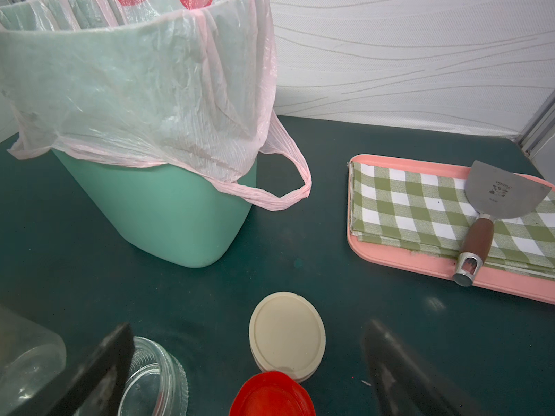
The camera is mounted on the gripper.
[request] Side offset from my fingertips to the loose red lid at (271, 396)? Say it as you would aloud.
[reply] right by one inch
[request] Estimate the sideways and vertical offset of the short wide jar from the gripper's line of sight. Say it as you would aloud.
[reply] left by four inches and down by seven inches
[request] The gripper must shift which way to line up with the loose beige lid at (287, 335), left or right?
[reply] right
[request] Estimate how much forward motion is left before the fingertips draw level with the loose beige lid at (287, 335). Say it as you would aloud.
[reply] four inches
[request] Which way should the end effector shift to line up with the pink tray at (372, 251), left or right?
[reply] right
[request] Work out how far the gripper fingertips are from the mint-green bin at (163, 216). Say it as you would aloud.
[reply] seven inches
